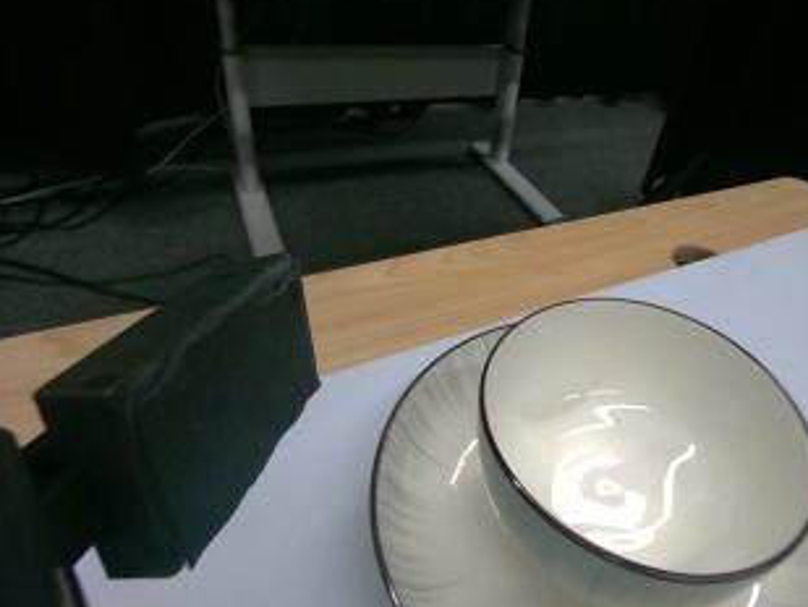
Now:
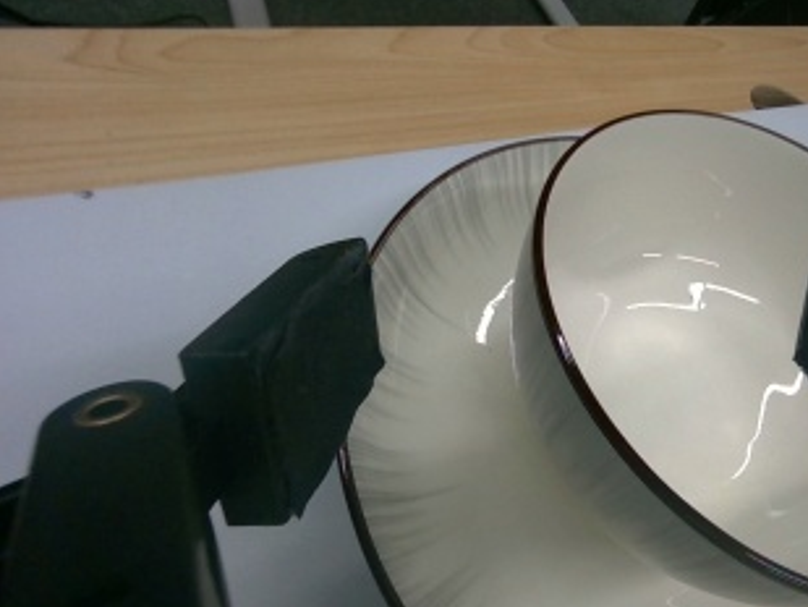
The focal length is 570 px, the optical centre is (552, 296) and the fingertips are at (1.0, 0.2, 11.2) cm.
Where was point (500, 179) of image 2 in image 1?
[470, 360]
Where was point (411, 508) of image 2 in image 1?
[431, 595]
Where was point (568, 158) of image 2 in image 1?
[502, 342]
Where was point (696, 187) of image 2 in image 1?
[601, 344]
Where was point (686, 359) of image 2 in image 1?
[606, 460]
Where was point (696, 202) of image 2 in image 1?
[605, 355]
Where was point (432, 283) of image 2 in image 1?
[430, 440]
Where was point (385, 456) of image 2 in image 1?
[408, 560]
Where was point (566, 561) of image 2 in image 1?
out of view
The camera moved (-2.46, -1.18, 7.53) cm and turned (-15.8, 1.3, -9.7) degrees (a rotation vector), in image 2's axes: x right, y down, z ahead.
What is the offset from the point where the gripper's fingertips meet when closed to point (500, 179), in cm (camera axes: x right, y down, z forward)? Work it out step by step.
In image 1: (470, 360)
Lens distortion: small
With the camera's turn undone = (470, 360) rotated by (15.8, -1.3, 9.7) degrees = (460, 186)
Shift in x = 460 - 500 = -40 px
Pixels from centre = 460 - 552 = -92 px
Depth = (focal length * move right - pixels from centre * move ahead) / shift = (570 * (-2.46) - (-92) * 7.53) / (-40) = (-1402.2 - (-692.76)) / (-40) = -709.44 / (-40) = 17.7 cm
Right of the camera = (x - centre x) * depth / focal length = (500 - 552) * 17.7 / 570 = -1.6 cm
Down from the camera = (y - centre y) * depth / focal length = (179 - 296) * 17.7 / 570 = -3.6 cm
From the fingertips = (right, down, depth) - fingertips = (-1.6, -3.6, 17.7) - (1.0, 0.2, 11.2) = (-2.6, -3.8, 6.5) cm
Between the fingers? no
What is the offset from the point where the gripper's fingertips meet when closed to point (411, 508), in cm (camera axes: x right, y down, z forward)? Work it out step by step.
In image 1: (431, 595)
Lens distortion: small
With the camera's turn undone = (431, 595) rotated by (15.8, -1.3, 9.7) degrees = (397, 395)
Shift in y = 395 - 508 = -113 px
Pixels from centre = 395 - 296 = 99 px
Depth = (focal length * move down - pixels from centre * move ahead) / shift = (570 * (-1.18) - 99 * 7.53) / (-113) = (-672.6 - 745.47) / (-113) = -1418.07 / (-113) = 12.5 cm
Right of the camera = (x - centre x) * depth / focal length = (411 - 552) * 12.5 / 570 = -3.1 cm
Down from the camera = (y - centre y) * depth / focal length = (508 - 296) * 12.5 / 570 = 4.6 cm
From the fingertips = (right, down, depth) - fingertips = (-3.1, 4.6, 12.5) - (1.0, 0.2, 11.2) = (-4.1, 4.4, 1.3) cm
Between the fingers? no
